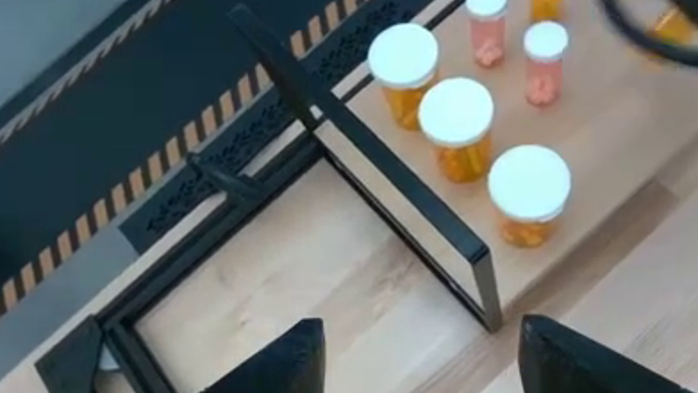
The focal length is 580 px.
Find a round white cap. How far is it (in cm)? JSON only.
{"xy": [531, 181], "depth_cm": 32.6}
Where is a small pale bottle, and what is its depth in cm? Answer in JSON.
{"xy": [456, 113], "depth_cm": 35.0}
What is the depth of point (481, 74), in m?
0.430
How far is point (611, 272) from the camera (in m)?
0.410
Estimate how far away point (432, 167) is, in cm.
41.3
